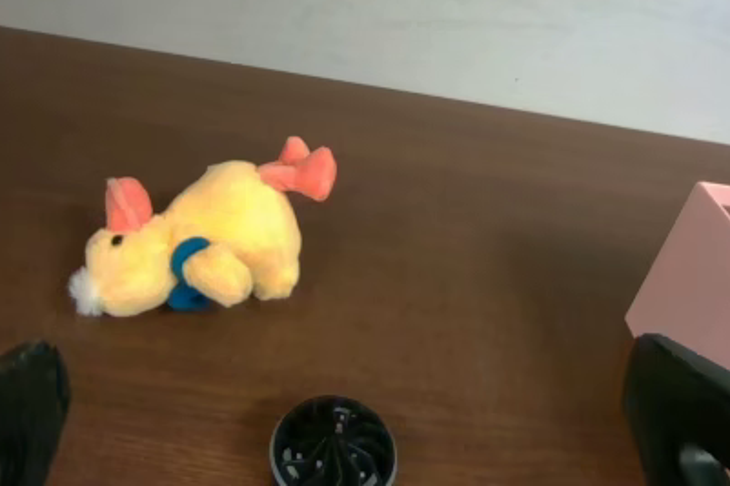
Input: To crop the yellow plush toy out of the photo while keeping the black disc, which edge should you trim from: bottom or top? Format: JSON
Output: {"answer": "top"}
Input: After the wrist spins the camera 360 degrees about its viewing axis, where does the yellow plush toy appear, left or right? Format: JSON
Output: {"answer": "left"}
Input: Suppose the black disc was accidentally set down in the yellow plush toy's spot. To return it, should it go right or left in this view? Format: JSON
Output: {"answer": "right"}
